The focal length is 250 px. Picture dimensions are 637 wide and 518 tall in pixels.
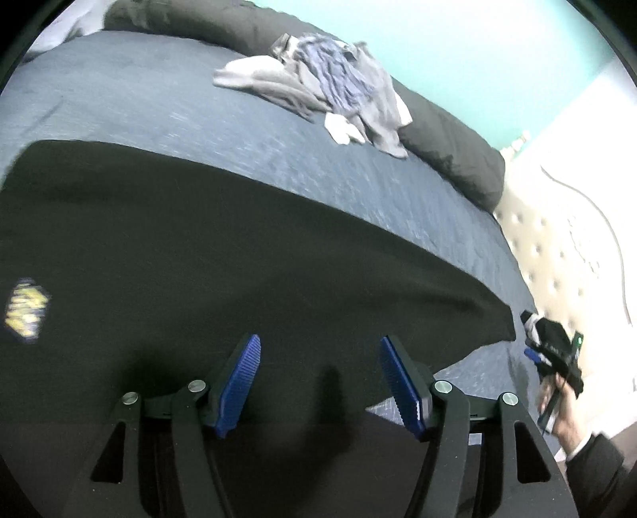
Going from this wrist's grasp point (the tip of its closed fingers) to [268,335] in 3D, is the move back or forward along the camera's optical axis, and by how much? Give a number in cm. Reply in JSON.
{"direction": "forward", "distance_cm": 2.4}

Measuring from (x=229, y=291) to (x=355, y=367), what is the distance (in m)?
0.107

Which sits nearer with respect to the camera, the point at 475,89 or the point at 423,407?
the point at 423,407

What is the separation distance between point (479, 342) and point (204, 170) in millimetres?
448

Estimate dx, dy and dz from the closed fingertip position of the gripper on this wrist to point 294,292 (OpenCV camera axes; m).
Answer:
(-0.019, -0.019, 0.052)

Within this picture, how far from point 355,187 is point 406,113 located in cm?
56.1

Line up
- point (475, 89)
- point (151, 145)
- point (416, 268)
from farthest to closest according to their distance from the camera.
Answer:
1. point (475, 89)
2. point (416, 268)
3. point (151, 145)

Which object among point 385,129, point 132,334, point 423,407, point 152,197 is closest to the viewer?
point 423,407

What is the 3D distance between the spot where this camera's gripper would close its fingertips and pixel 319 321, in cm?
5.2

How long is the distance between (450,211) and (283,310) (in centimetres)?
62.6

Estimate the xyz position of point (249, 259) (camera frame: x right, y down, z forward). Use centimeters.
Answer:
(-5.1, -0.9, 17.4)

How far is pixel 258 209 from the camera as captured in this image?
20.1 centimetres

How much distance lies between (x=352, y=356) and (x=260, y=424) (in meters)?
0.087

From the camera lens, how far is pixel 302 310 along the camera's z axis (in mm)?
179

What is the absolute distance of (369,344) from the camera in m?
0.195

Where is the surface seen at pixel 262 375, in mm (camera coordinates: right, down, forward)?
(-35, 63, 138)

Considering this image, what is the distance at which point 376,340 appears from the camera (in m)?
0.202

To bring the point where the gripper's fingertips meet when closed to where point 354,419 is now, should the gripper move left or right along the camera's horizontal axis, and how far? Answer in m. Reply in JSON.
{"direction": "right", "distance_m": 0.025}

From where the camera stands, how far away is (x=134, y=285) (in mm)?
117

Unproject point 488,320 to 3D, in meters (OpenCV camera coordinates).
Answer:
(0.315, 0.090, 0.376)

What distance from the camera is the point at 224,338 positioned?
0.447 ft

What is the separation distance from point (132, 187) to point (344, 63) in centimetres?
62.7

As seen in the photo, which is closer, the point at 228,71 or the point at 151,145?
the point at 151,145

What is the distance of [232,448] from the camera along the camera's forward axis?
0.347 feet

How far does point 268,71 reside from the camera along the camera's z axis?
382mm

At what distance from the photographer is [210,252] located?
159mm

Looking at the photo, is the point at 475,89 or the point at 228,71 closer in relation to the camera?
the point at 228,71
